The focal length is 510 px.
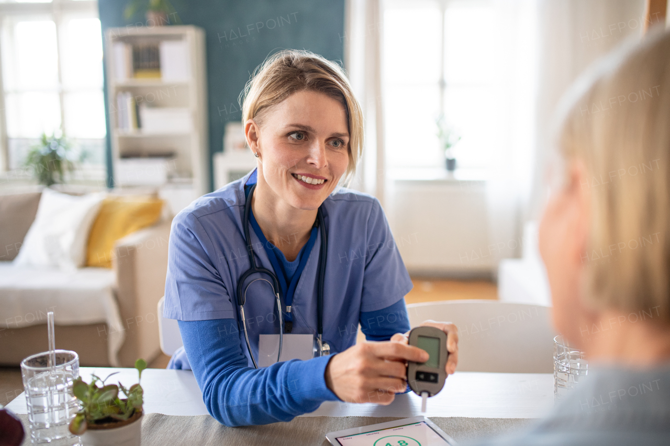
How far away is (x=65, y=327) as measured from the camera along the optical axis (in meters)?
2.44

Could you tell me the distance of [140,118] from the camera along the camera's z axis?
4234 millimetres

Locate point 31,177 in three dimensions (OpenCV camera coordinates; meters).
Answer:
(-2.92, -0.44, 4.87)

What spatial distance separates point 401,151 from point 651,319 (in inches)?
166

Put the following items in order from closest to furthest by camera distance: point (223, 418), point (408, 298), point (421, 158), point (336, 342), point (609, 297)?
point (609, 297)
point (223, 418)
point (336, 342)
point (408, 298)
point (421, 158)

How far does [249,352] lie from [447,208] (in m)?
3.38

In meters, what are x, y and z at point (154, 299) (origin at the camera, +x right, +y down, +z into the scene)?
(-0.93, 0.39, 2.61)

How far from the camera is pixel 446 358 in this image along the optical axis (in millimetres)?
833

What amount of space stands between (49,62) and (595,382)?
18.1 feet

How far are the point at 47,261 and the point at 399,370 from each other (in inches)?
101

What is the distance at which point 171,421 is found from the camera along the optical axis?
2.86ft

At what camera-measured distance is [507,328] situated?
4.37ft

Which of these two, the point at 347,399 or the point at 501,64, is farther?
the point at 501,64

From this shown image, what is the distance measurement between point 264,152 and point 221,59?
11.6 feet

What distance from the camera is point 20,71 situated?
15.9ft

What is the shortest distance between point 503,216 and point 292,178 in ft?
10.9

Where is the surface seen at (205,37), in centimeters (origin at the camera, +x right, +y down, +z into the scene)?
(-111, -160, 434)

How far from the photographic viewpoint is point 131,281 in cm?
243

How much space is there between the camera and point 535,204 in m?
3.86

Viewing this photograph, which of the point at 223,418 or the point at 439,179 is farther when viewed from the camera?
the point at 439,179

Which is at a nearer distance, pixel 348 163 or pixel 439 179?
pixel 348 163

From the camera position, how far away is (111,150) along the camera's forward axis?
455 centimetres

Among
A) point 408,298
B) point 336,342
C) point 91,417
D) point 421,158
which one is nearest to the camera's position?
point 91,417
